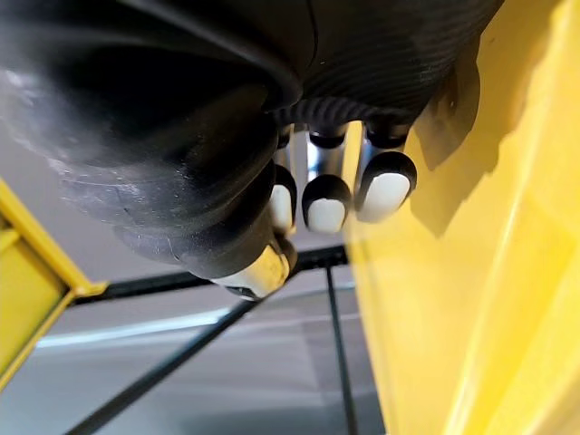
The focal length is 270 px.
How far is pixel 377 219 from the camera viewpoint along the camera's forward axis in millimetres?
127

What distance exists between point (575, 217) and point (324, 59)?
8.5 cm

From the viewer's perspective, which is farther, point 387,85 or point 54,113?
point 387,85

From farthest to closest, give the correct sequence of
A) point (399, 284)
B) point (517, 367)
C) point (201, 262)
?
point (399, 284) → point (517, 367) → point (201, 262)

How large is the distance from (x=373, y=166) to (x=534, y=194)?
5.2 centimetres

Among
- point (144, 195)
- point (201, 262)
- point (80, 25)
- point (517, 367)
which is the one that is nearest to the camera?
point (80, 25)

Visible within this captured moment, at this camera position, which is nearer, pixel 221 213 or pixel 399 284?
pixel 221 213

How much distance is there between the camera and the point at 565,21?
6.9 cm

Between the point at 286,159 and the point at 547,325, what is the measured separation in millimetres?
111

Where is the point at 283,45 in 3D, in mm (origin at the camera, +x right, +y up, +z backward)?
(0, 35, -52)

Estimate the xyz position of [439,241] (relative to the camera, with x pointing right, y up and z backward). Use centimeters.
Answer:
(8.6, -0.7, -15.1)

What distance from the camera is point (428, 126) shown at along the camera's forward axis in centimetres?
14.4

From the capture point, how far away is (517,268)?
0.103 m

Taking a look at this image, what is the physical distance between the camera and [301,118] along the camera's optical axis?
0.274ft

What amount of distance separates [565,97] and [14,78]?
0.121 m

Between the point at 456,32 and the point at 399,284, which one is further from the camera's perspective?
the point at 399,284

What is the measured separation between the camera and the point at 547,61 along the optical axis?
7.6cm

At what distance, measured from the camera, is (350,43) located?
61mm

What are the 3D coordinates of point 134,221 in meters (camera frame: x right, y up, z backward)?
(-0.032, 0.002, -0.060)

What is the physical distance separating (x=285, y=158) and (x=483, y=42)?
84 millimetres

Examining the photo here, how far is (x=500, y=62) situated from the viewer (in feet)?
0.304

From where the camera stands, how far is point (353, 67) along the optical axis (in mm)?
68

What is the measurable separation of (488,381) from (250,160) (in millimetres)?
153
